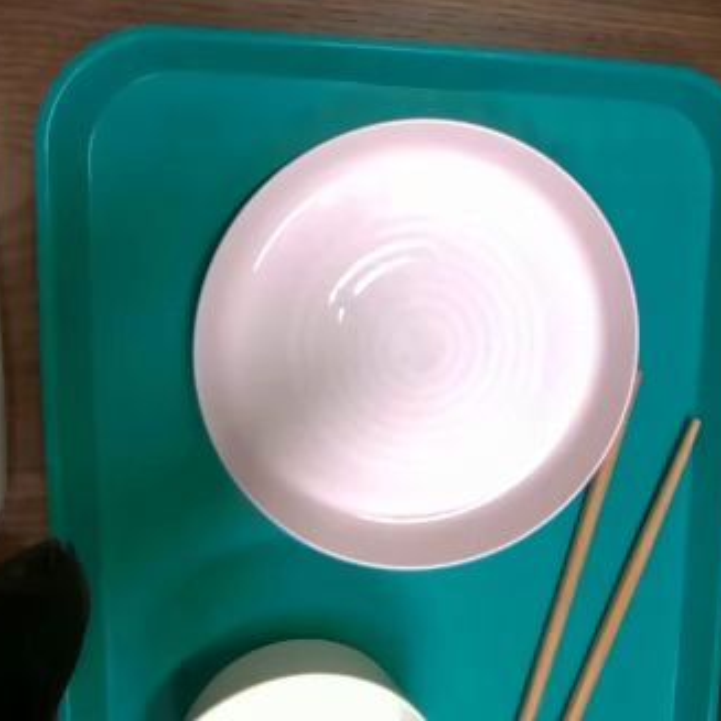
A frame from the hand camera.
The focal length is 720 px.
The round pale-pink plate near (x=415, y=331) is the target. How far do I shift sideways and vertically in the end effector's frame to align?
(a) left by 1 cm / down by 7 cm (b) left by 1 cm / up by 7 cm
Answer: a
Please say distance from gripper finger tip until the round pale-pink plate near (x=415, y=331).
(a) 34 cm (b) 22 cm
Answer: b
